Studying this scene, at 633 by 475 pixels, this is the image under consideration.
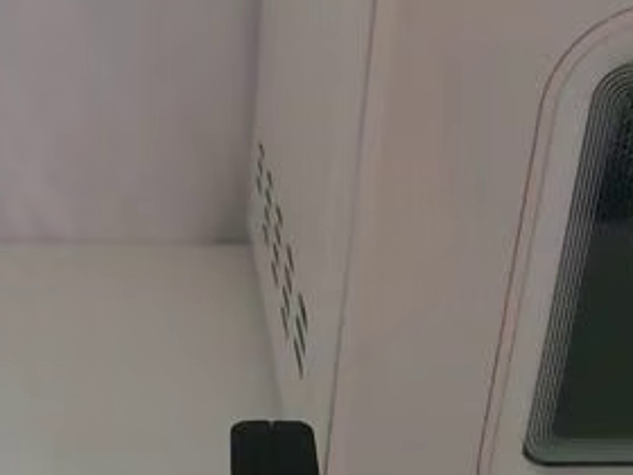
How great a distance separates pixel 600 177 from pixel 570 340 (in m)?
0.050

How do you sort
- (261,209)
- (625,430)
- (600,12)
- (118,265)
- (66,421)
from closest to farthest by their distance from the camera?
(600,12)
(625,430)
(66,421)
(261,209)
(118,265)

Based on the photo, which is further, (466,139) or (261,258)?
(261,258)

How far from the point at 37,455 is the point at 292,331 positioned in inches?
4.86

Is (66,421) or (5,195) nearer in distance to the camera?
(66,421)

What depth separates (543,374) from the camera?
26.7 cm

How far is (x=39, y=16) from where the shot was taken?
0.471 m

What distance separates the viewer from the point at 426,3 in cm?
20.8

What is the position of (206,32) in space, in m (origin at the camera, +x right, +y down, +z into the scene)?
(-0.061, -0.115, 0.493)

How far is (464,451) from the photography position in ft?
0.884

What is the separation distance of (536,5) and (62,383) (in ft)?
0.972

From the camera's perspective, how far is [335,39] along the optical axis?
0.877 feet

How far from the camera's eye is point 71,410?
406 millimetres

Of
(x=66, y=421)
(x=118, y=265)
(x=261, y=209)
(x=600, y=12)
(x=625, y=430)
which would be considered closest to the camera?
(x=600, y=12)

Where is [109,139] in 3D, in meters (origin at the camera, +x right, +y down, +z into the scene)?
(-0.120, -0.057, 0.512)

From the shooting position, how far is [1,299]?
18.63 inches

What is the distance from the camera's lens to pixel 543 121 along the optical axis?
226 mm

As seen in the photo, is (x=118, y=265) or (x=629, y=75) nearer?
(x=629, y=75)

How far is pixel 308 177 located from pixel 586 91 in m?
0.115

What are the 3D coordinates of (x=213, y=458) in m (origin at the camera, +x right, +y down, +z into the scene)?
(-0.045, 0.093, 0.393)

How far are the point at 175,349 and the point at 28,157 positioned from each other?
0.492 ft

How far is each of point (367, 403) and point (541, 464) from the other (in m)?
0.060

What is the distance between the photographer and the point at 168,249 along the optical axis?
540mm
